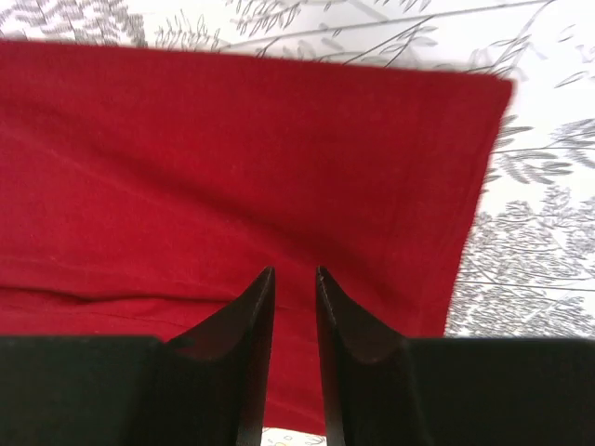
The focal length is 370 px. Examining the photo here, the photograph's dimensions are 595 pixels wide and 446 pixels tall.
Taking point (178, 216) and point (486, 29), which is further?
point (178, 216)

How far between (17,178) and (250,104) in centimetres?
14.3

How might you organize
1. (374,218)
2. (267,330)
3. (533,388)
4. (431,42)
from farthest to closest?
(374,218), (431,42), (267,330), (533,388)

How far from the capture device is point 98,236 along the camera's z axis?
20.4cm

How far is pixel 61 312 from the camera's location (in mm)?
232

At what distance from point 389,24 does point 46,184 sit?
18.9 cm

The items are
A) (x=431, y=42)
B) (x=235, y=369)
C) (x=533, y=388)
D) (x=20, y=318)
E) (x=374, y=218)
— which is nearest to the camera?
(x=533, y=388)

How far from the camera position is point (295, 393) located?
0.232m

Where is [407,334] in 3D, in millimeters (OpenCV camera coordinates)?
(59, 58, 196)

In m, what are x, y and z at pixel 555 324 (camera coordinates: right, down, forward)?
(0.130, 0.049, 0.183)

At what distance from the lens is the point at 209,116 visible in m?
0.164

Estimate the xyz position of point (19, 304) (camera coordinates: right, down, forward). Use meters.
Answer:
(-0.181, 0.050, 0.235)

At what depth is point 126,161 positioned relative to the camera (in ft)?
0.597

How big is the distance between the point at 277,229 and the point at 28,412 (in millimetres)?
156

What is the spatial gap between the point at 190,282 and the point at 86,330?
0.091m

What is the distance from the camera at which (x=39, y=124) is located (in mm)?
181

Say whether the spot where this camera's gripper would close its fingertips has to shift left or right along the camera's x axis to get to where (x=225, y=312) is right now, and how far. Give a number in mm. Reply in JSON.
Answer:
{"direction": "left", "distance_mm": 18}

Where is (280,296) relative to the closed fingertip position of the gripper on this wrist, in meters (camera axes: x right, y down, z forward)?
(-0.008, 0.019, 0.053)

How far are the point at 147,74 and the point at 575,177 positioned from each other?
187mm

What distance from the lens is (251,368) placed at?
0.264 ft

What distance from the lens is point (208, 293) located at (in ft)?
0.685

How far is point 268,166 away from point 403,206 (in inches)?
2.55

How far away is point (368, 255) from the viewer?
0.182 m

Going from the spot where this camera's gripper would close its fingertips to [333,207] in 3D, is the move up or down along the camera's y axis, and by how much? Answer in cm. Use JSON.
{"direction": "up", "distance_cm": 2.8}

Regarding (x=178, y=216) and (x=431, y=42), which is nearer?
(x=431, y=42)

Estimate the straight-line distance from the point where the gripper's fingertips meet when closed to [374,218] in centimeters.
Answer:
4.9

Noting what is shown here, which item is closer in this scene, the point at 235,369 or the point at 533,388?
the point at 533,388
